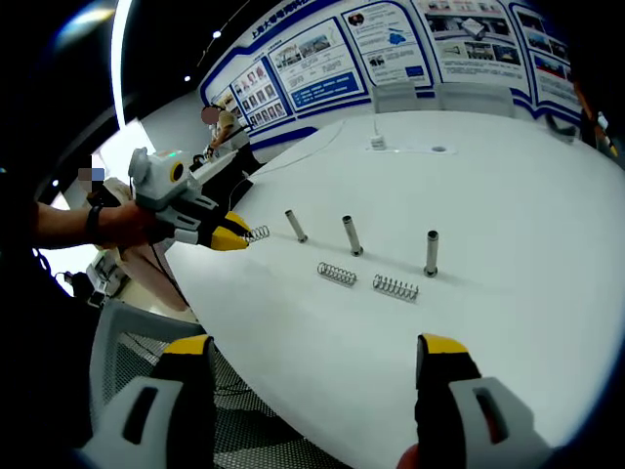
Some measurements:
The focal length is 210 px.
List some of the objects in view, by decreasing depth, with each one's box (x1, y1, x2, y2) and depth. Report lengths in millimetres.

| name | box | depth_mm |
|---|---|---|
| information poster board | [211, 86, 248, 126] | 3024 |
| information poster board | [230, 61, 287, 129] | 2631 |
| mesh chair | [372, 81, 421, 113] | 1449 |
| metal pin | [285, 210, 308, 243] | 332 |
| metal pin | [342, 215, 363, 256] | 268 |
| metal pin | [424, 231, 438, 277] | 201 |

